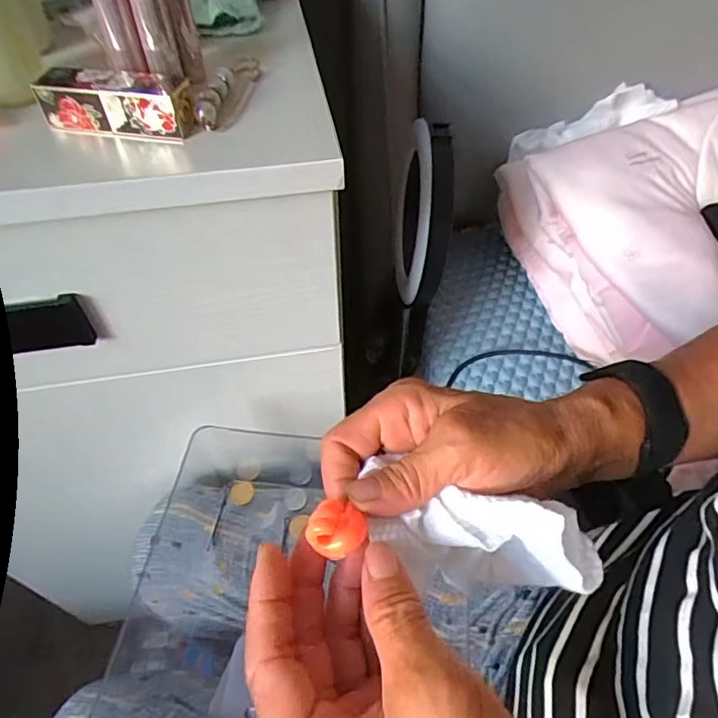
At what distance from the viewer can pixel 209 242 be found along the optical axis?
12.04 inches

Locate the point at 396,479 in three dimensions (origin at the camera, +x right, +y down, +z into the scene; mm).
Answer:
(16, 52, 237)

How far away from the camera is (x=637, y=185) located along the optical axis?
1.648 ft

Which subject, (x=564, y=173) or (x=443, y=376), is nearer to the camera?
(x=564, y=173)

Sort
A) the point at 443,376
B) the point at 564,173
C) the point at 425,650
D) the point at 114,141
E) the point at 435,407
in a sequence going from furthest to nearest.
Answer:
the point at 443,376 > the point at 564,173 > the point at 114,141 > the point at 435,407 > the point at 425,650

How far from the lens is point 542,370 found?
58.3cm

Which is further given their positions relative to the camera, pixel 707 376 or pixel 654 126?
pixel 654 126

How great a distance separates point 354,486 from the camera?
236 millimetres

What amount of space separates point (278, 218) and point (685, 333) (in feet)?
1.125

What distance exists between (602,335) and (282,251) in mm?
351

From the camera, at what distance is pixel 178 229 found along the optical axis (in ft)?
0.966

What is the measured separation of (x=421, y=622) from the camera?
0.648 feet

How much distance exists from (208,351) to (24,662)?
0.707 metres

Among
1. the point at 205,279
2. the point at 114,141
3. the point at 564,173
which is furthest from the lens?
the point at 564,173

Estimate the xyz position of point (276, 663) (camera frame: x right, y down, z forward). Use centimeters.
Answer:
(-2.9, 10.6, 19.1)

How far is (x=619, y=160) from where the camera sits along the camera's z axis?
513mm

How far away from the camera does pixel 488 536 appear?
0.234 meters

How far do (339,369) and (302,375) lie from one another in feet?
0.094

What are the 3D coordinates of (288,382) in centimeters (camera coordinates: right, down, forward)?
(-5.5, 1.8, 42.5)

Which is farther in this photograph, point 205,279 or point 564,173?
point 564,173

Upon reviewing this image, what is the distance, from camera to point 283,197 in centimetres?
28.5

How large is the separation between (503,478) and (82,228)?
0.240 metres

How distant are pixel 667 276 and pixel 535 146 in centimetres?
21.7
